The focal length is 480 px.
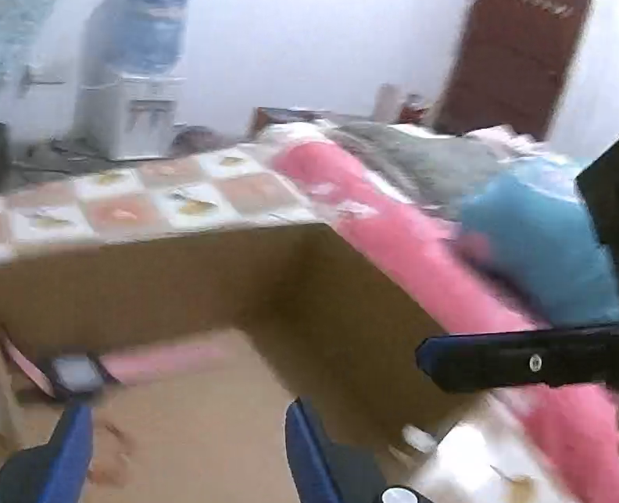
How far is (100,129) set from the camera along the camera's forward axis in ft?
5.764

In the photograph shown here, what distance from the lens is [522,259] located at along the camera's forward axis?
2.044 feet

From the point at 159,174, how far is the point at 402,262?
1.186ft

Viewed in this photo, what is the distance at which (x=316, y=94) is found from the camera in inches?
97.48

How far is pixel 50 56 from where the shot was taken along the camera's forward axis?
1.548 meters

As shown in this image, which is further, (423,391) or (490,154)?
(490,154)

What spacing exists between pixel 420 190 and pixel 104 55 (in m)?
1.475

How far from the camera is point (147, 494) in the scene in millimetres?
273

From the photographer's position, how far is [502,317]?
1.912ft

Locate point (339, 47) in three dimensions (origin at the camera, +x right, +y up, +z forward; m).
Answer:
(0.204, 1.075, 2.392)

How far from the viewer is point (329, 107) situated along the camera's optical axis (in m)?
2.582

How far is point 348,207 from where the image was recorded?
2.376ft

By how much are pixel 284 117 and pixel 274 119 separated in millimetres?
29

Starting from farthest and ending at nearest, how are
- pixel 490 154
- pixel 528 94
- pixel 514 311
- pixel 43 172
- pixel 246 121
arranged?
pixel 528 94
pixel 246 121
pixel 43 172
pixel 490 154
pixel 514 311

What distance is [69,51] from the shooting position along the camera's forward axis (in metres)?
1.591

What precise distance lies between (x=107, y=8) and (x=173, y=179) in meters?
1.378

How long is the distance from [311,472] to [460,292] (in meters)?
0.549

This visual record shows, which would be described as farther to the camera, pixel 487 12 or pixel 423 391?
pixel 487 12

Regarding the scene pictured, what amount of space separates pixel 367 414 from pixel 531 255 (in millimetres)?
353

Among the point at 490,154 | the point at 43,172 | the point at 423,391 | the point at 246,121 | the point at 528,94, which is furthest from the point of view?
the point at 528,94

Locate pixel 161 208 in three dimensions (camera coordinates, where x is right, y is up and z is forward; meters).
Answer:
(-0.190, 0.058, 0.601)

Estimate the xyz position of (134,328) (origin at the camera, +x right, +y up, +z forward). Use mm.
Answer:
(-140, -62, 364)

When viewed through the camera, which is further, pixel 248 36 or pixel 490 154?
pixel 248 36
